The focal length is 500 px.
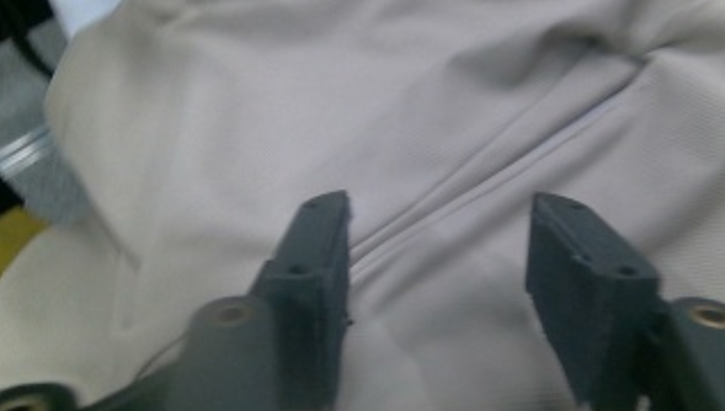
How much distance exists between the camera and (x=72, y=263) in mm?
144

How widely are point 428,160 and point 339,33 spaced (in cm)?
7.0

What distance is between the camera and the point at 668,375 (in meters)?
0.061

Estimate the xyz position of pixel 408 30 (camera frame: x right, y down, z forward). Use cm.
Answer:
(1.7, -6.3, 17.8)

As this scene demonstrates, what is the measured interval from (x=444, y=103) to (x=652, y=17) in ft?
0.242

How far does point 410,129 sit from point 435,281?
51mm

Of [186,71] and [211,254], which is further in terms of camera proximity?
[186,71]

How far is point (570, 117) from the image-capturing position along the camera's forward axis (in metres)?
0.144

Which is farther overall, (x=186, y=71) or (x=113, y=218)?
(x=186, y=71)

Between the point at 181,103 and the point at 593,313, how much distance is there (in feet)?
0.501

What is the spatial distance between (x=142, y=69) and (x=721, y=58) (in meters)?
0.198

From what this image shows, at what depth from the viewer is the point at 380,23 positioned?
18.2 cm

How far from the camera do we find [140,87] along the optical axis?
7.26 inches

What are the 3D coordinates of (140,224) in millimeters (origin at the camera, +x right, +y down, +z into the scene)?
(-62, 5, 144)

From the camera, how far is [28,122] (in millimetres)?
1260

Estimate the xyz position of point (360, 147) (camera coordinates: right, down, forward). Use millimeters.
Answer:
(0, -18, 153)

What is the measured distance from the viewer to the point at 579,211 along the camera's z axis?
88 mm

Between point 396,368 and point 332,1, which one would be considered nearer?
point 396,368

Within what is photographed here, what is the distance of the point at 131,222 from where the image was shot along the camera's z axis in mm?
146

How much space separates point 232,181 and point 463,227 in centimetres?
7.0

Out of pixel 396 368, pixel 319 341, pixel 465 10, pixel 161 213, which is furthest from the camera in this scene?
pixel 465 10

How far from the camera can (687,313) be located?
6.3 centimetres

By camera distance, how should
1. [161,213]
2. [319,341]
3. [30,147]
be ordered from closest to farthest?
1. [319,341]
2. [161,213]
3. [30,147]
